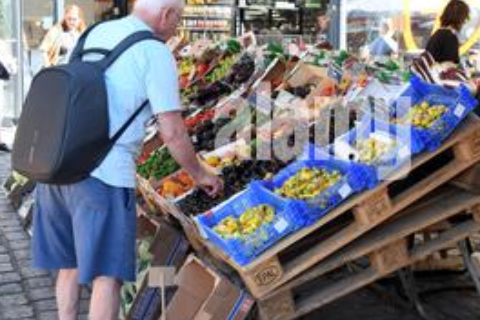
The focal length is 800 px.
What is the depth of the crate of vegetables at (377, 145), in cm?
334.6
